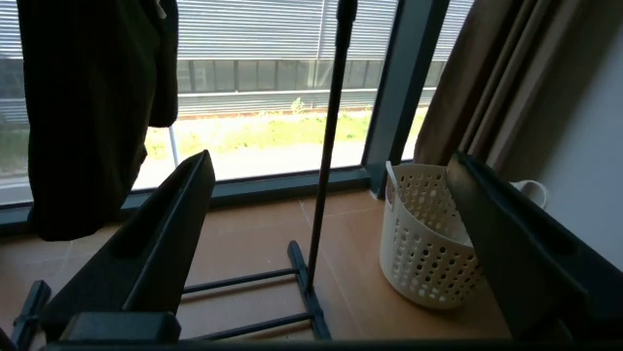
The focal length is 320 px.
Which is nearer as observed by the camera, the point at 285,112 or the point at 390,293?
the point at 390,293

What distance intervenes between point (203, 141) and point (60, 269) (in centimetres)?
68.1

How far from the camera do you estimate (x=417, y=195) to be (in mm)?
1139

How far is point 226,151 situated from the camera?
1444 millimetres

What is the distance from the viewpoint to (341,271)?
106.9 cm

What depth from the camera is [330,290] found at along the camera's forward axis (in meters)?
1.006

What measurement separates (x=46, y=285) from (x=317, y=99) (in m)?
1.150

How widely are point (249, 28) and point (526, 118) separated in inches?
41.92

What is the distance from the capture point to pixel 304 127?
4.853 ft

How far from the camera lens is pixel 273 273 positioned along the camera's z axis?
100.4 cm

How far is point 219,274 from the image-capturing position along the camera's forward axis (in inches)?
39.11

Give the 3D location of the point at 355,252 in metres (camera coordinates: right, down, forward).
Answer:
(0.170, 0.277, 1.150)

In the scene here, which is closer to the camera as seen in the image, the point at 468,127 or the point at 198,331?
the point at 198,331

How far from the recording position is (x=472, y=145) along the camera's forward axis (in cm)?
130.0

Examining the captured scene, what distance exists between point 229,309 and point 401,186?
27.20 inches

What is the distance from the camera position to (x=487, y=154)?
1297 mm

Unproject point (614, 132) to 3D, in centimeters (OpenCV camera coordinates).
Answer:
(85.1, -12.1, 86.9)

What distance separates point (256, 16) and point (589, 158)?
1170 millimetres

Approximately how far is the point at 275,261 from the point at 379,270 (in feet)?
1.179

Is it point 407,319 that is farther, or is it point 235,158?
point 235,158

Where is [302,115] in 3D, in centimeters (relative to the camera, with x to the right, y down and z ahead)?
(-3.1, -27.5, 144.4)
